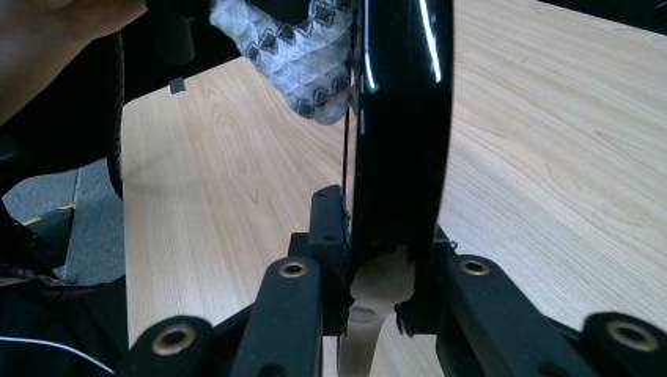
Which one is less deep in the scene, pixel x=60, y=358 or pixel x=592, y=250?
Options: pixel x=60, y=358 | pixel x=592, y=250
pixel x=592, y=250
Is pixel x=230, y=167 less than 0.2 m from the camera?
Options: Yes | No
No
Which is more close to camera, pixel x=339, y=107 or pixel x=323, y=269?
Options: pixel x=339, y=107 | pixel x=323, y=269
pixel x=323, y=269
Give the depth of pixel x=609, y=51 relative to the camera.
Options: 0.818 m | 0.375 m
0.375 m
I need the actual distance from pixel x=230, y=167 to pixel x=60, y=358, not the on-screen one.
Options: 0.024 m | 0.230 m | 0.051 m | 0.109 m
0.230 m
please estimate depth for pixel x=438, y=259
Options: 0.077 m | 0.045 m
0.077 m
